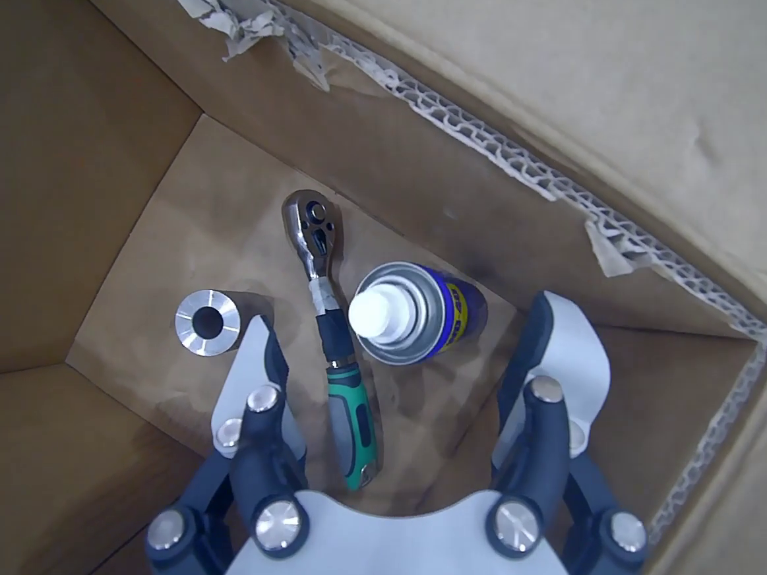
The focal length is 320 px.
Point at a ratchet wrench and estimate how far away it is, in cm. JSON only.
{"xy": [330, 316], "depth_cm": 19.9}
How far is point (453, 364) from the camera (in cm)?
22.7
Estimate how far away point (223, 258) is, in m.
0.221
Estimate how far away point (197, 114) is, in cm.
21.7
